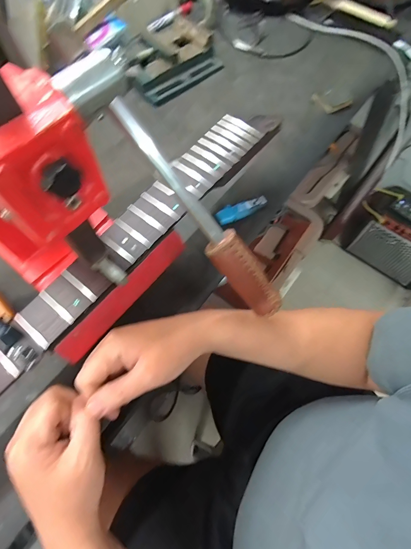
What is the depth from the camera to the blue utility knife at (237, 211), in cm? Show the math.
Edges: (216, 220), (266, 198)
True size parallel to the image plane ≈ 8.4 cm
Apparent size = sqrt((266 - 216)^2 + (220 - 198)^2) = 55 px
Focal length ≈ 290 px
Depth = focal length * true size / apparent size = 290 * 8.4 / 55 = 44.3 cm
